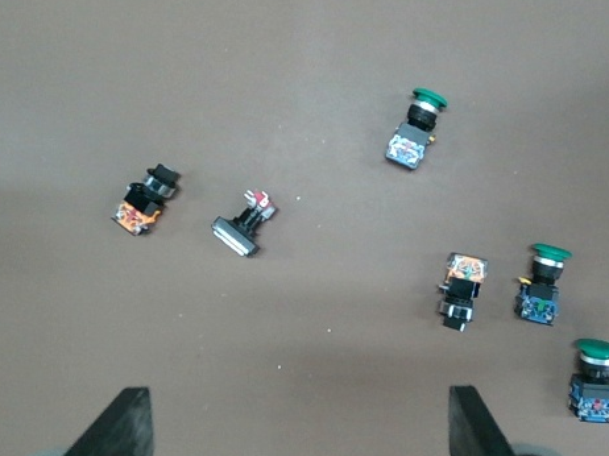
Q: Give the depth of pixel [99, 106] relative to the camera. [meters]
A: 0.571 m
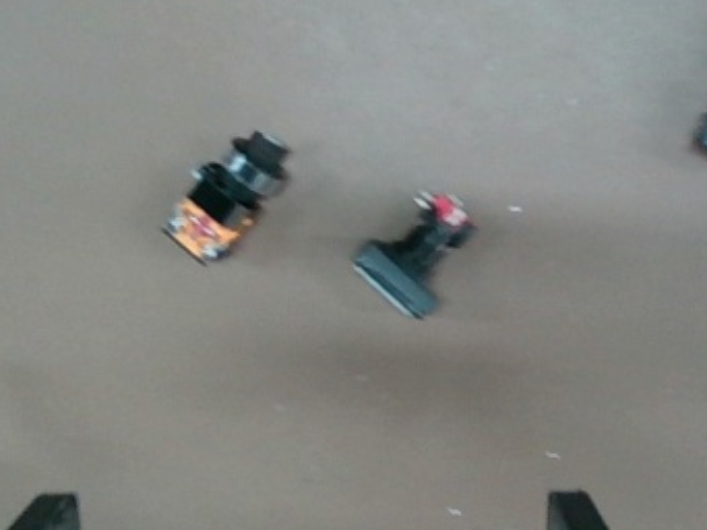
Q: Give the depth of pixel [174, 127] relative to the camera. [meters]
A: 0.462 m
